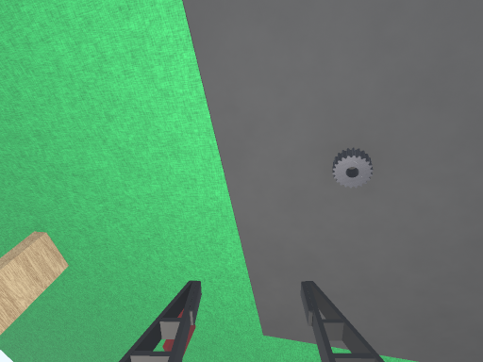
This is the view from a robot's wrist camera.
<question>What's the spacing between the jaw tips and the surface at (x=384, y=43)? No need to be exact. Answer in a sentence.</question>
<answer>The gap is 0.26 m.</answer>
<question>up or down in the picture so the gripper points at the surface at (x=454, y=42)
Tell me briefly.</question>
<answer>Up, in the image.</answer>
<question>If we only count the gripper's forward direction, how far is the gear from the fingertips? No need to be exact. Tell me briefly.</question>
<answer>The gear: 0.22 m.</answer>
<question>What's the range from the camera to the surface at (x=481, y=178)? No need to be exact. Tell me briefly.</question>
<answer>Somewhere near 0.31 m.</answer>
